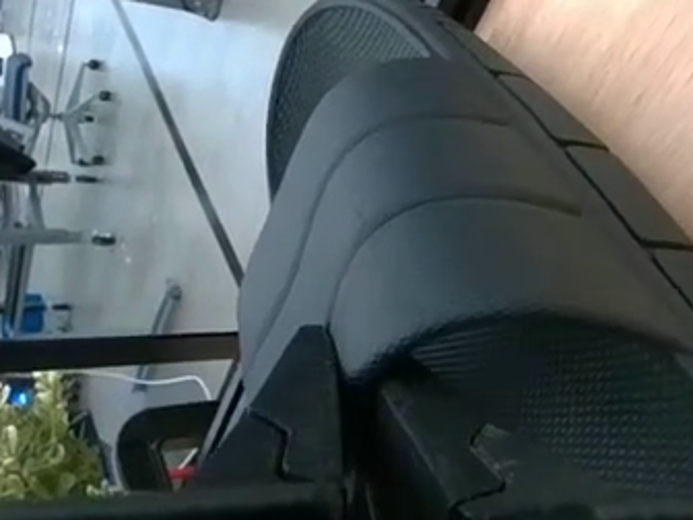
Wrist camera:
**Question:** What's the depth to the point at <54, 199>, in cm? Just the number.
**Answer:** 449.2

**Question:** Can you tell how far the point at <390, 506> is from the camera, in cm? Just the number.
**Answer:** 8.4

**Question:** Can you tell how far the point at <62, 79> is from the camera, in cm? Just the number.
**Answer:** 438.8

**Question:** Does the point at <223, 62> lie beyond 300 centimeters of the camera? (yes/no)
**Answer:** no

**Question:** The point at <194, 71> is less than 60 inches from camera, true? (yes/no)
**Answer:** no

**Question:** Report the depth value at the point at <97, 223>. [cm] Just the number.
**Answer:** 373.6

